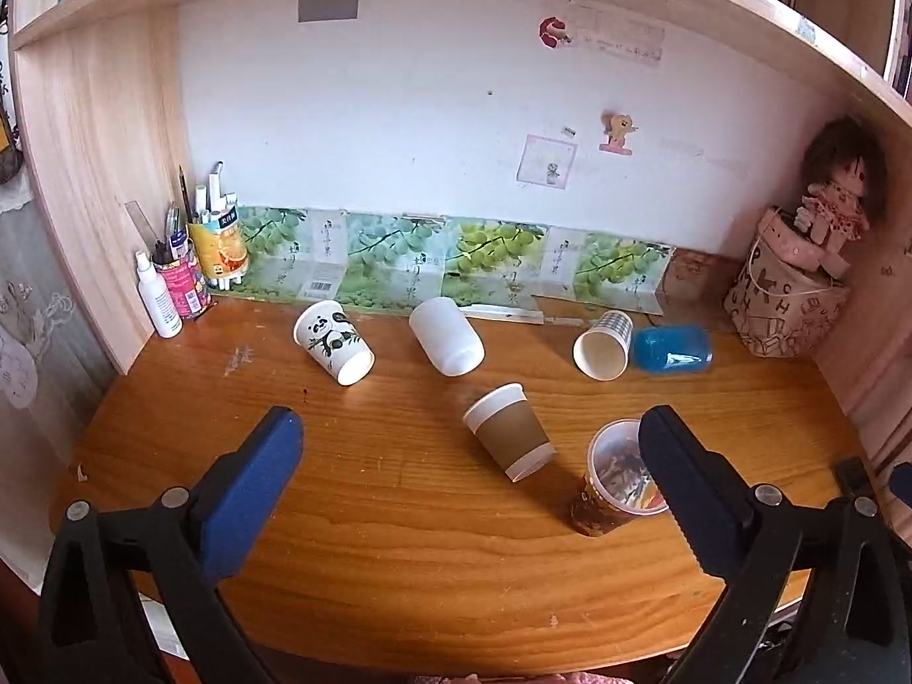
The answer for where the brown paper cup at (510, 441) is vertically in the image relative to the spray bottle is down.
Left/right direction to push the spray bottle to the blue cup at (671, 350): right.
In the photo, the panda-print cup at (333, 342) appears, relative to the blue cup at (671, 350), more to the left.
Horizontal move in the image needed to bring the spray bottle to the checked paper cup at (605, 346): right.
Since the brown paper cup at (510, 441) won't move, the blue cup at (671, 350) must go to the left in the image to meet it.
